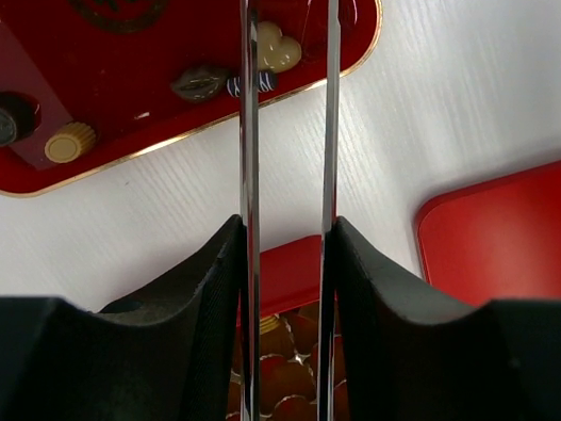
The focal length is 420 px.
1. I'm curious, is the tan heart at column 278, row 49 narrower than 4 cm?
A. No
B. Yes
B.
2. right or left: where does the tan disc at column 75, row 140 have to go to get to the tan heart at column 278, row 49?
A. right
B. left
A.
3. The tan heart at column 278, row 49 is the goal: which vertical direction on screen gets the tan disc at column 75, row 140 there?
A. up
B. down
A.
4. For grasp planning: is the width of the tan disc at column 75, row 140 less than 0.72 cm?
A. No
B. Yes
A.
